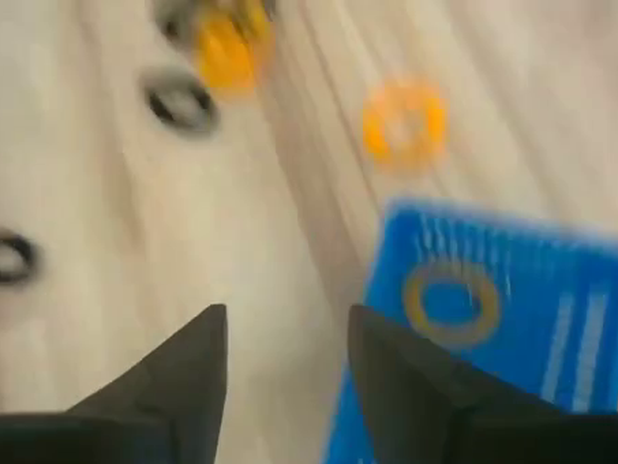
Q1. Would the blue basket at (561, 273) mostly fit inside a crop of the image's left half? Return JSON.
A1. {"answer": "no"}

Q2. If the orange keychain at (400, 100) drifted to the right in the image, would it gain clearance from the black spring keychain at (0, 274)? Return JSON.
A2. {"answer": "yes"}

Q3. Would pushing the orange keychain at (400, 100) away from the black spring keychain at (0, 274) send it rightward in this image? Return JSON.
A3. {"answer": "yes"}

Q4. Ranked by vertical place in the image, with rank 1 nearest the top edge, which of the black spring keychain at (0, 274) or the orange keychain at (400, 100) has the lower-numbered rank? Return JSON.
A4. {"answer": "the orange keychain"}

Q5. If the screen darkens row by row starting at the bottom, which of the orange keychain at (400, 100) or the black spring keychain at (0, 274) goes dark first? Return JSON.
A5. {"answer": "the black spring keychain"}

